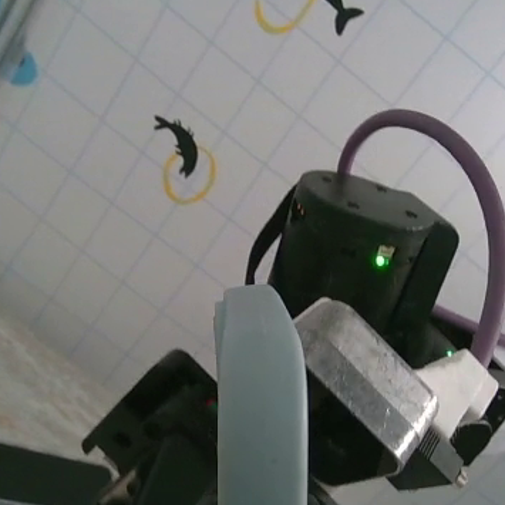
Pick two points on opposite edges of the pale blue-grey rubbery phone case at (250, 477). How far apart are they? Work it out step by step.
Real size: about 1.2 cm
Endpoints: (218, 478), (307, 476)
Size in pixels = sqrt((307 - 218)^2 + (478 - 476)^2) = 89 px
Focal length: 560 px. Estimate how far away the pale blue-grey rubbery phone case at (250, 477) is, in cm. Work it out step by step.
Distance = focal length * real size / size in pixels = 560 * 1.2 / 89 = 7.6 cm
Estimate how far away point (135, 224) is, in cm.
76.9
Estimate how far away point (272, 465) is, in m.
0.07
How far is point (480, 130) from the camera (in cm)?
68.6
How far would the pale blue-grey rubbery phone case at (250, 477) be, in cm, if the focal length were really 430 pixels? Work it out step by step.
Distance = focal length * real size / size in pixels = 430 * 1.2 / 89 = 5.8 cm
